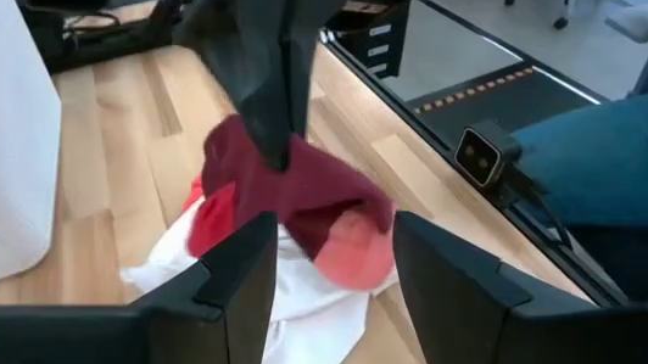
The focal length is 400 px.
the white garment @ x=318, y=311 depth value: 29.0 cm.
the maroon garment @ x=311, y=192 depth value: 17.0 cm.
the maroon garment @ x=311, y=192 side-to-side offset: Left 0.6 cm.
